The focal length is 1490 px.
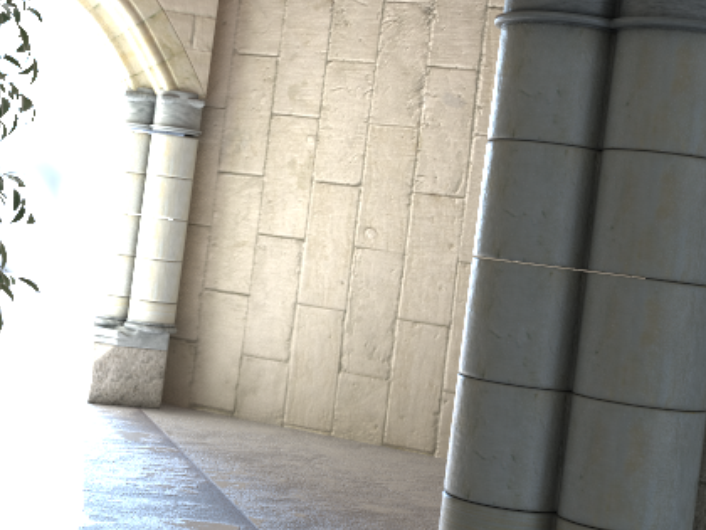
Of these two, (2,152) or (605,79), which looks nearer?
(605,79)

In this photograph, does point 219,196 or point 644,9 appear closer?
point 644,9

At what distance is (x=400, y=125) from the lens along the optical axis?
7984 millimetres

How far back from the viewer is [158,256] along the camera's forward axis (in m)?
8.27

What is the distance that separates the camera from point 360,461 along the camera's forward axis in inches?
287

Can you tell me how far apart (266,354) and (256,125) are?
4.23ft

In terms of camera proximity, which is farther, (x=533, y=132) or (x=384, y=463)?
(x=384, y=463)

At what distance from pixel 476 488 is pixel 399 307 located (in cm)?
510

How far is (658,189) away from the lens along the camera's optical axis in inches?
106

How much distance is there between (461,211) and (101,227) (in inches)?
126

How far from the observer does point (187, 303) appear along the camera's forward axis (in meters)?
8.58

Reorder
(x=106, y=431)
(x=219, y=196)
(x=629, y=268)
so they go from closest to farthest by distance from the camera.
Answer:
(x=629, y=268) → (x=106, y=431) → (x=219, y=196)

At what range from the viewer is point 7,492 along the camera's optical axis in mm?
5451

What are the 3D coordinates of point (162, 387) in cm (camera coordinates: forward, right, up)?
(831, -106, -68)

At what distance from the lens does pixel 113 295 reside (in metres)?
8.43

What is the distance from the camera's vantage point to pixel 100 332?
27.2 feet

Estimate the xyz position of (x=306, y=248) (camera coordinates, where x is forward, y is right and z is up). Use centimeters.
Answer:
(822, -25, 9)

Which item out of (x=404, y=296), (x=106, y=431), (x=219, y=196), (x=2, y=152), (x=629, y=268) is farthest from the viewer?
(x=2, y=152)

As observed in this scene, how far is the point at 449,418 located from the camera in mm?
7771

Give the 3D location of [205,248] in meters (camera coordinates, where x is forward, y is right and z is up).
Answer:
(8.54, -0.84, 0.10)

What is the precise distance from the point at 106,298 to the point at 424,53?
2.25 metres

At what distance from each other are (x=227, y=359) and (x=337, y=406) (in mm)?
745

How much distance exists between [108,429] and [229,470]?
1.00 metres
